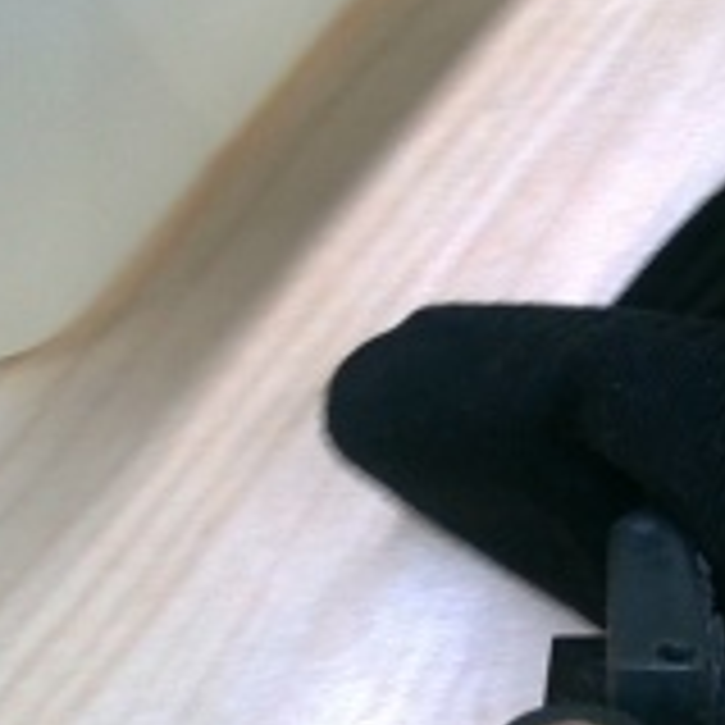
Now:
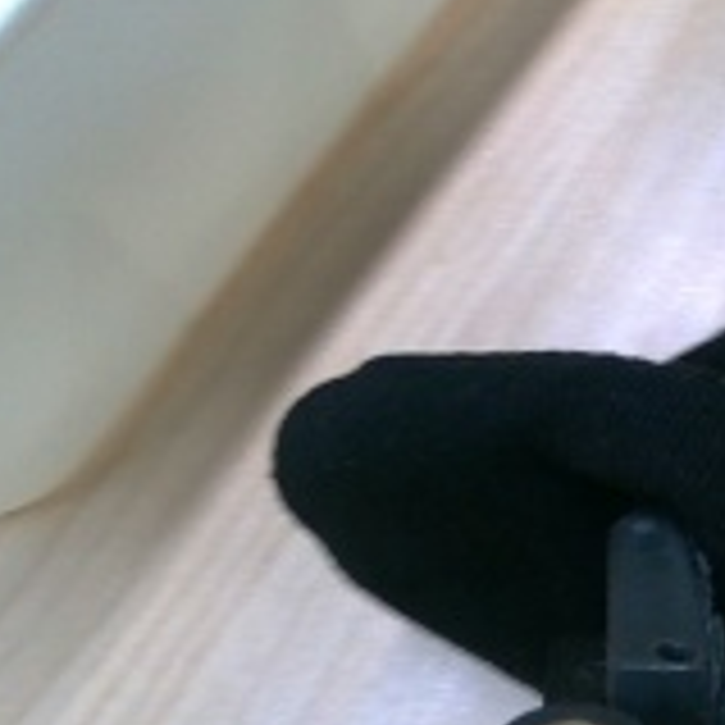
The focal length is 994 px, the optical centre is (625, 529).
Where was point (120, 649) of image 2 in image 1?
[127, 516]
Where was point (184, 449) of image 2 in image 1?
[203, 300]
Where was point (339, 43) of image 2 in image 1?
out of view
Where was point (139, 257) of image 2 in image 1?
[162, 65]
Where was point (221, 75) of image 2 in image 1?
out of view
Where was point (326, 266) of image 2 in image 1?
[365, 107]
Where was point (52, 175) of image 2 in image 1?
out of view
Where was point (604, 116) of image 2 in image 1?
out of view
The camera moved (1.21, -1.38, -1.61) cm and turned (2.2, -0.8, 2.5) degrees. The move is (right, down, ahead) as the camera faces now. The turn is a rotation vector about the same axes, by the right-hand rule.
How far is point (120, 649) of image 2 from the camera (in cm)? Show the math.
In image 1: (127, 516)
Lens distortion: small
Without the rotation = (127, 516) rotated by (-2.2, 0.8, -2.5) degrees = (145, 575)
Shift in y = 575 - 649 = -74 px
Pixels from centre = 575 - 529 = 46 px
Depth = (focal length * move down - pixels from centre * move ahead) / shift = (994 * (-1.38) - 46 * (-1.61)) / (-74) = (-1371.72 - (-74.06)) / (-74) = -1297.66 / (-74) = 17.5 cm
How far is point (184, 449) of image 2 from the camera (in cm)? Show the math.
In image 1: (203, 300)
Lens distortion: small
Without the rotation = (203, 300) rotated by (-2.2, 0.8, -2.5) degrees = (214, 359)
Shift in y = 359 - 449 = -90 px
Pixels from centre = 359 - 529 = -170 px
Depth = (focal length * move down - pixels from centre * move ahead) / shift = (994 * (-1.38) - (-170) * (-1.61)) / (-90) = (-1371.72 - 273.7) / (-90) = -1645.42 / (-90) = 18.3 cm
